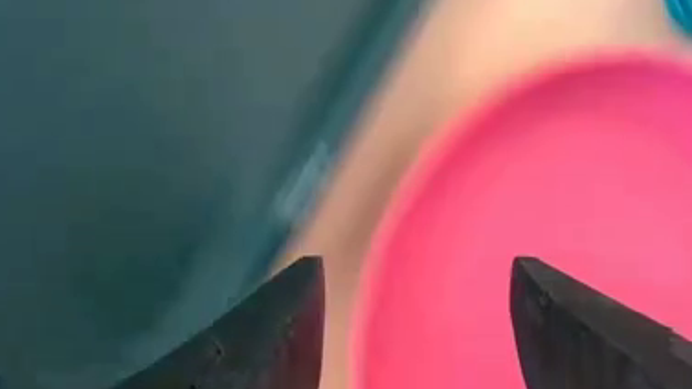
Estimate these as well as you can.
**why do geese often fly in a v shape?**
flying in a v lets each goose get some lift from the air off the bird ahead, so it saves energy.

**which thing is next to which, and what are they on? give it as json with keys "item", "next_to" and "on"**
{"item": "round pink plate-like object", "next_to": "dark teal object", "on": "tan surface"}

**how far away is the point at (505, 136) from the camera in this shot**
Roughly 0.27 m.

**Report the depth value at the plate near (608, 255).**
I'd estimate 0.30 m.

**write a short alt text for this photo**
a blurry close-up from a gripper camera shows a round pink plate-like item beside a dark teal object on a tan surface.

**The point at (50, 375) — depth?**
Approximately 0.23 m.

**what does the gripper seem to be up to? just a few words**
maybe reaching toward something on the table

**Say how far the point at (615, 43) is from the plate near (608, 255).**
~0.12 m

